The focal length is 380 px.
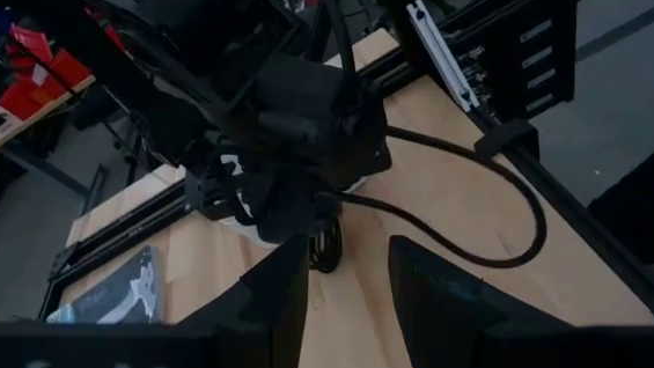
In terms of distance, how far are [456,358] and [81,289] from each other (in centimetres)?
72.6

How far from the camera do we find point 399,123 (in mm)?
512

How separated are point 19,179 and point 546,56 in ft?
16.073

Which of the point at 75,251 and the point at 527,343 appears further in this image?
the point at 75,251

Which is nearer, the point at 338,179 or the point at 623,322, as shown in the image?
the point at 338,179

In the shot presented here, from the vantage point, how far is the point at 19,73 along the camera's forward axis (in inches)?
70.56

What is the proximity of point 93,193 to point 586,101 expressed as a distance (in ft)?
10.145

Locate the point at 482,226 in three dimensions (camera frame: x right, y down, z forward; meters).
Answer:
(0.152, 0.042, 0.369)

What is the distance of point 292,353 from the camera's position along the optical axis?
79 millimetres

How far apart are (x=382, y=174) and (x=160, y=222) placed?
0.384 meters

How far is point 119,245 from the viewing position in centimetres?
63.0

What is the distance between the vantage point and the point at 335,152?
21.6 cm

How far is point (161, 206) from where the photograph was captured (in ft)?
2.117

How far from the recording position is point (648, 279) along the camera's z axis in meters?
0.281

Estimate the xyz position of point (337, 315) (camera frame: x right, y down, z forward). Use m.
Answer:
(0.011, 0.135, 0.383)

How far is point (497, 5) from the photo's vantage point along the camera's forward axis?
0.541 m

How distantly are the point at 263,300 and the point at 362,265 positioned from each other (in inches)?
13.76

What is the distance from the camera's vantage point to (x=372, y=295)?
0.379 meters

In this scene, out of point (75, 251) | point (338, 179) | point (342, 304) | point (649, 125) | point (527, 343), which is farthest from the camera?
point (649, 125)

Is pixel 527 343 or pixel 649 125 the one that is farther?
pixel 649 125

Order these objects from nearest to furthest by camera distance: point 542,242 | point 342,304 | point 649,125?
point 542,242, point 342,304, point 649,125

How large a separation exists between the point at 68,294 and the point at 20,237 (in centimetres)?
314.5

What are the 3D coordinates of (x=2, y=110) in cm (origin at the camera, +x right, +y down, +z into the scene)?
(-189.0, -42.9, 213.6)
